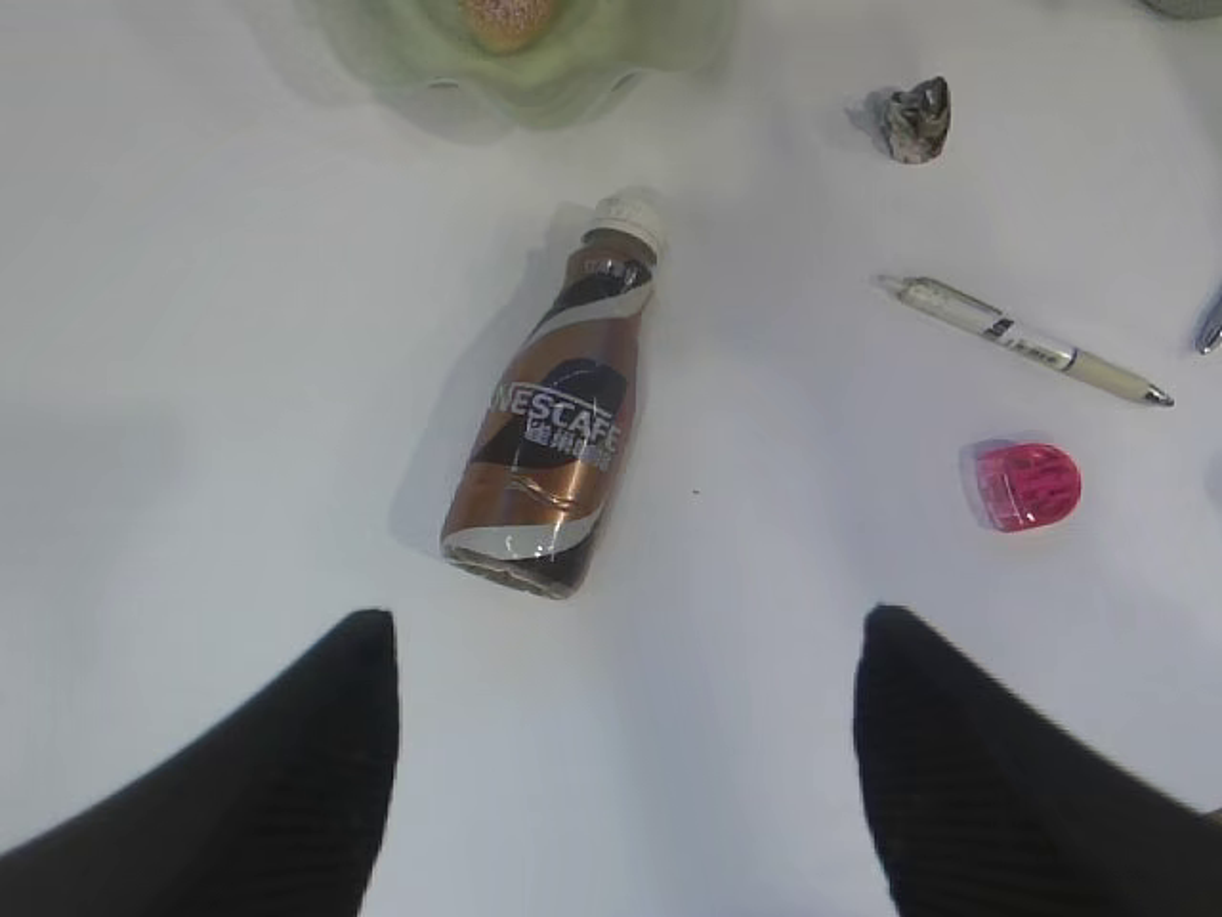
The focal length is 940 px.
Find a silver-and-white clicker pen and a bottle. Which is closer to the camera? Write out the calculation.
Silver-and-white clicker pen: pixel (930, 297), depth: about 43.6 cm
Bottle: pixel (537, 488), depth: about 34.2 cm
Comparison: 34.2 < 43.6
Answer: bottle
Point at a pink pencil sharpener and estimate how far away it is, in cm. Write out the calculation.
Position in the image: (1028, 482)
Endpoints: (1022, 445), (1038, 525)
Apparent size = sqrt((1038 - 1022)^2 + (525 - 445)^2) = 82 px
True size: about 3.6 cm
Distance from the camera = focal length * true size / apparent size = 940 * 3.6 / 82 = 41.3 cm
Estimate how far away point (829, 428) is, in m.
0.426
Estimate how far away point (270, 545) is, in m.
0.383
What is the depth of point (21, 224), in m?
0.394
